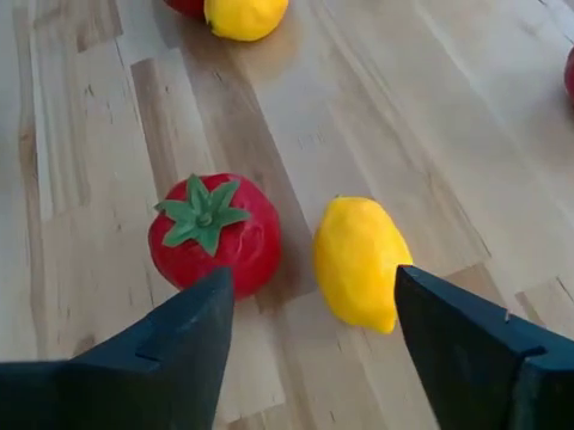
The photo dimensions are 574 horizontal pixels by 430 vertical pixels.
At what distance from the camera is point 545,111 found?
0.24m

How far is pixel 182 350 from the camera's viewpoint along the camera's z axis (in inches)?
2.47

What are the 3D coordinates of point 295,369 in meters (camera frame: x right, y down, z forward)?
(0.005, 0.083, 0.207)

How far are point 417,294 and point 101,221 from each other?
0.23 meters

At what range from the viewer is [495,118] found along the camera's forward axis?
0.24m

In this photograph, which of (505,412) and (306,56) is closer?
(505,412)

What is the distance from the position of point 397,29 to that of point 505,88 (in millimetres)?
88

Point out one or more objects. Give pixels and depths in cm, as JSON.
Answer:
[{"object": "yellow fruit", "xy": [361, 262], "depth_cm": 17.8}, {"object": "red fruit", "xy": [217, 233], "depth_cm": 17.5}]

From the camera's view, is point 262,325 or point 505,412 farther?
point 262,325

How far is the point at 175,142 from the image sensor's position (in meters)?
0.28

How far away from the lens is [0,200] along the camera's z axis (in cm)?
28.8

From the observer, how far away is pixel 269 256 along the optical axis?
0.631 ft

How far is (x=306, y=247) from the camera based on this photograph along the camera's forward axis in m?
0.23

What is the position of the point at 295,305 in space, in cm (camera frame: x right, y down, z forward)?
(0.5, 5.1, 22.0)

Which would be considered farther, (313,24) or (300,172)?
(313,24)

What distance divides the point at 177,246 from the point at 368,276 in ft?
0.29

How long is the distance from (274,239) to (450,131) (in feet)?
0.45

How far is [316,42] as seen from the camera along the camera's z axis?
29.2 centimetres
